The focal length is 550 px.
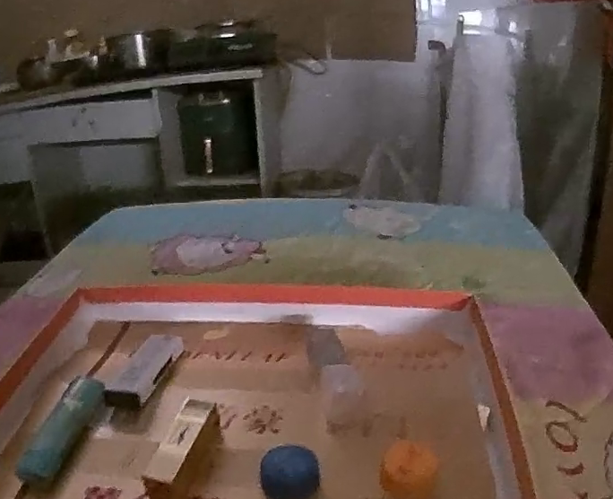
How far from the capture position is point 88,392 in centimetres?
30.8

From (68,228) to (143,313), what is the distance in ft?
5.834

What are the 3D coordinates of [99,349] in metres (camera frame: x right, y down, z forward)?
(-0.151, 0.070, 0.382)

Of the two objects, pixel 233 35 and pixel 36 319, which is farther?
pixel 233 35

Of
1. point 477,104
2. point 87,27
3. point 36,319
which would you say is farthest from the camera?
point 87,27

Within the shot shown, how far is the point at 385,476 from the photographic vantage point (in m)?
0.254

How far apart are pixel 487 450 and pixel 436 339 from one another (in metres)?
0.110

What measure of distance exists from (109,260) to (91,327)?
0.486 feet

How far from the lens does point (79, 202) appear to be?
2.063 metres

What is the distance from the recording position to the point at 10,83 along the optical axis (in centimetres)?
188.3

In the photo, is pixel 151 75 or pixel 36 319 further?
pixel 151 75

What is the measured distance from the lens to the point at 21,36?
2093 millimetres

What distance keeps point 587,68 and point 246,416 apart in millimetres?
1304

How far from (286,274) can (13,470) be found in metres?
0.288

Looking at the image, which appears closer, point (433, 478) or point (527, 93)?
point (433, 478)

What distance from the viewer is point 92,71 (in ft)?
5.524

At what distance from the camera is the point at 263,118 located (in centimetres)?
172.3

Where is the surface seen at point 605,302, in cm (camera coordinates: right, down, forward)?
(62.1, 7.1, 103.0)

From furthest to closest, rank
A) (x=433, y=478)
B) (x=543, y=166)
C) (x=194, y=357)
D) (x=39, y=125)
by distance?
1. (x=39, y=125)
2. (x=543, y=166)
3. (x=194, y=357)
4. (x=433, y=478)

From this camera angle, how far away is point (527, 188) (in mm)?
1620

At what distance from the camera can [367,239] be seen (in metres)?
0.571

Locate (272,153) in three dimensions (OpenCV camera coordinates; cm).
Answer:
(-10.7, -33.1, 189.4)

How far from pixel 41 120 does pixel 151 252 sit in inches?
56.76
